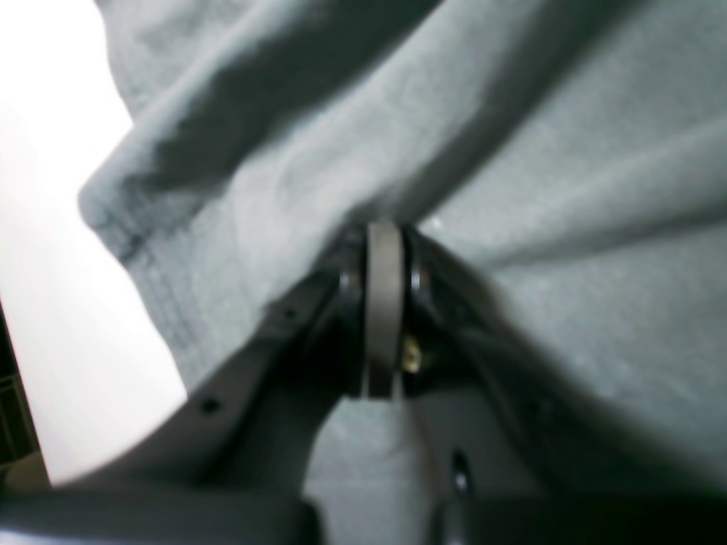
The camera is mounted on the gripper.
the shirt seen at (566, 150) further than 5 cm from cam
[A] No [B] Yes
[B] Yes
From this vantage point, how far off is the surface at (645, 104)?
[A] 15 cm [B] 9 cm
[B] 9 cm
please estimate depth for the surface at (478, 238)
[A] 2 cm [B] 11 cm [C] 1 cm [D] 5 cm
[B] 11 cm
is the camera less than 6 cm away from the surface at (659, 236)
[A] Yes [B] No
[B] No
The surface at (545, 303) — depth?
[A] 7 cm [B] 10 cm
[B] 10 cm
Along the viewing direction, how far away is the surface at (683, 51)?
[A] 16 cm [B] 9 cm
[B] 9 cm
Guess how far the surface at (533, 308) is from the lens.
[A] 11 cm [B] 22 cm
[A] 11 cm
